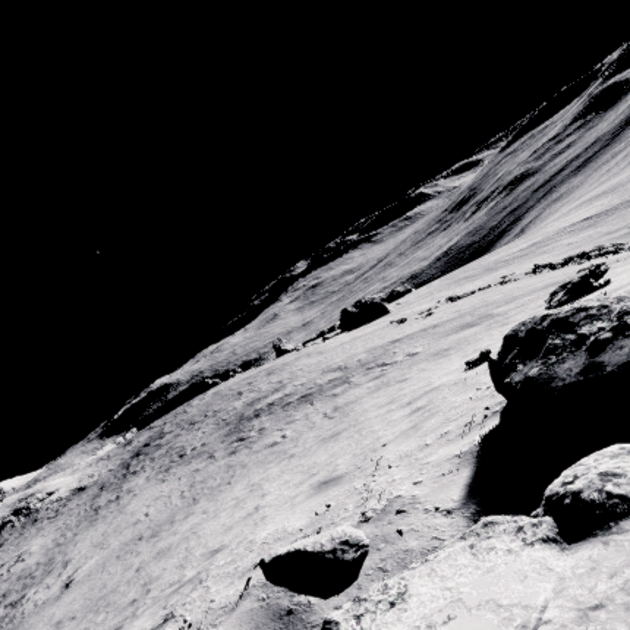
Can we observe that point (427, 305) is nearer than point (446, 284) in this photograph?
Yes

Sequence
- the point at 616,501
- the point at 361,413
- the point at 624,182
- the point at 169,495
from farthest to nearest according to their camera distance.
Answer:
the point at 624,182 > the point at 169,495 > the point at 361,413 > the point at 616,501

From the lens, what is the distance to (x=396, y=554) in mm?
2926

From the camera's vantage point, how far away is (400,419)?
7908mm

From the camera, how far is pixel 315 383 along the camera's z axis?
79.2ft

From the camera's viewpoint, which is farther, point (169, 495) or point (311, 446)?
point (169, 495)

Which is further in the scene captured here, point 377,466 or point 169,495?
point 169,495

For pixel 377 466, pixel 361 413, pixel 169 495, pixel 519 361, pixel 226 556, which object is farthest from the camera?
pixel 169 495

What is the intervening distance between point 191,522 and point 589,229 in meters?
44.7

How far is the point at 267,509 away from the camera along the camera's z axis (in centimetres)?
819

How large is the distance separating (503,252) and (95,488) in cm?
5268

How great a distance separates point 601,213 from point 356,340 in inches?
1333

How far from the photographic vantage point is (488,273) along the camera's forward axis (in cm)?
4614

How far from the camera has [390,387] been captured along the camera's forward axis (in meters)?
14.1

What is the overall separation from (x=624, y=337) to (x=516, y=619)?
215 cm

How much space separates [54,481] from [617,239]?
227ft

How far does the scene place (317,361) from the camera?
1259 inches

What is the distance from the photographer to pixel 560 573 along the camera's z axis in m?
1.11

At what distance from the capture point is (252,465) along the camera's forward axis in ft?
49.3

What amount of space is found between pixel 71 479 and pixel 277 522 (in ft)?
213

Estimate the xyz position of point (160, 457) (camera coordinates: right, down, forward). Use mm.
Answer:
(-11195, 10492, 33445)

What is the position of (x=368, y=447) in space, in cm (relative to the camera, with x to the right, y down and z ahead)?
(87, 220, 750)

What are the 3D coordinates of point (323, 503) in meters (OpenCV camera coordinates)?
(0.10, 2.31, 5.54)
